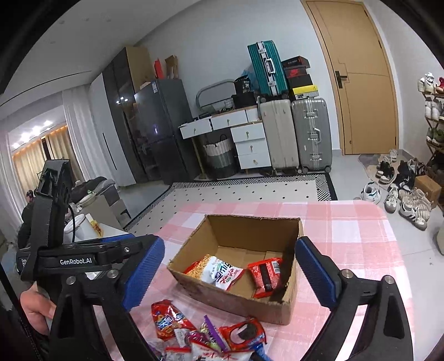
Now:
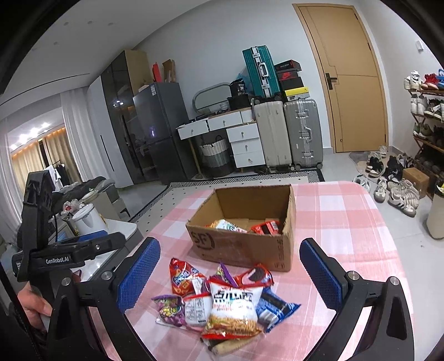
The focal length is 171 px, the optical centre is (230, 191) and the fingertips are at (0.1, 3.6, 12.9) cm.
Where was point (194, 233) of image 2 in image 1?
[177, 278]
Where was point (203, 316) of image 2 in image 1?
out of view
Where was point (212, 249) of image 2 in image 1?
[199, 294]
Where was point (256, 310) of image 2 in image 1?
out of view
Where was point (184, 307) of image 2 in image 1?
[166, 358]
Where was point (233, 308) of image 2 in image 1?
out of view
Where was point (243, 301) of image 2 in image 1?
out of view
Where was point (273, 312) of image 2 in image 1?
out of view
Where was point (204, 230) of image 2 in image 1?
[188, 279]
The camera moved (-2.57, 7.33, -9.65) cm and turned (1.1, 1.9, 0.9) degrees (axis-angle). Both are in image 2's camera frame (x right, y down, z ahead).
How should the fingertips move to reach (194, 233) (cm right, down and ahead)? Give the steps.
In image 1: (177, 278)
Lens distortion: too large to triangulate
Estimated depth ≈ 37.0 cm
Right of the camera ≈ -7.9 cm
Down from the camera ≈ 9.5 cm
From the fingertips = (right, down, depth) - fingertips = (-7.9, 9.5, 37.0) - (0.1, 3.6, 12.9) = (-8.0, 5.9, 24.1) cm
Between the fingers? no
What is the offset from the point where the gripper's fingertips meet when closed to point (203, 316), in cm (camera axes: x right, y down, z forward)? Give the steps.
In image 1: out of view, so can't triangulate
Estimated depth ≈ 22.5 cm
Right of the camera ≈ -4.4 cm
Down from the camera ≈ 20.6 cm
From the fingertips = (right, down, depth) - fingertips = (-4.4, 20.6, 22.5) - (0.1, 3.6, 12.9) = (-4.5, 17.0, 9.6) cm
Between the fingers? no
